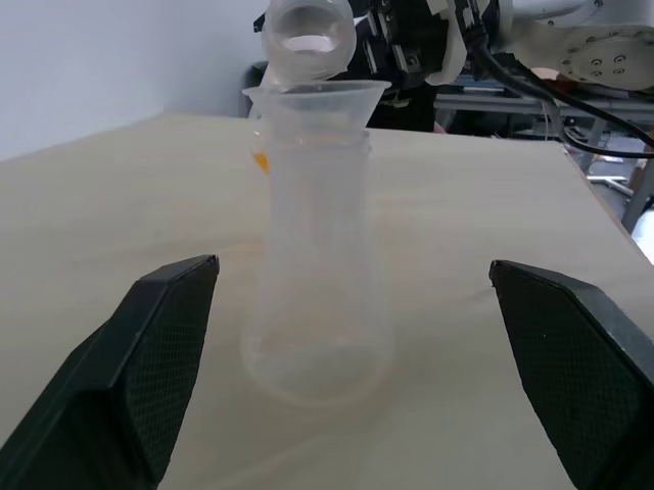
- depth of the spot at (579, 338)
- approx. 68 millimeters
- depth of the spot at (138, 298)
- approx. 69 millimeters
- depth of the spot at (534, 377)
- approx. 80 millimeters
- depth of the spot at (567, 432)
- approx. 70 millimeters
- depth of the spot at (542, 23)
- approx. 254 millimeters
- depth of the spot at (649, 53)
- approx. 263 millimeters
